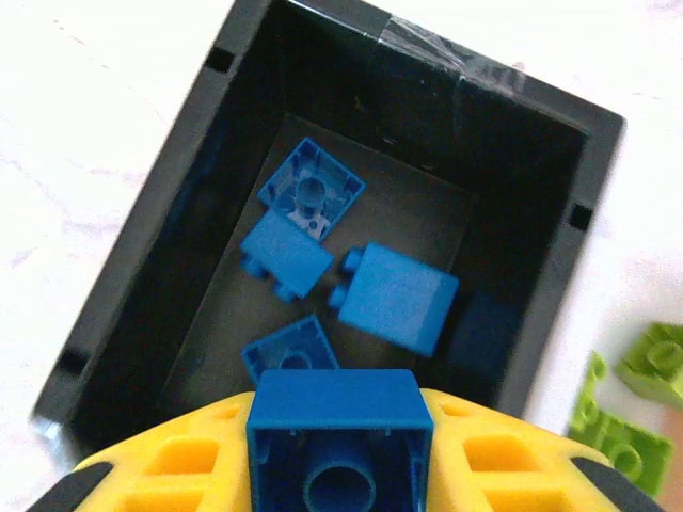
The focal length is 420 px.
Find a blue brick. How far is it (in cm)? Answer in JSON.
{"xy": [397, 299], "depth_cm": 16.0}
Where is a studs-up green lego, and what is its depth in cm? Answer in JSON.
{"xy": [651, 368], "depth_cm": 18.1}
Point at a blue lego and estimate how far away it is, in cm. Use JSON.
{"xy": [339, 437], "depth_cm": 7.4}
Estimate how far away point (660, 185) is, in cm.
20.7
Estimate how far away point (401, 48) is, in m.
0.123
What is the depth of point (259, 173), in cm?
18.9
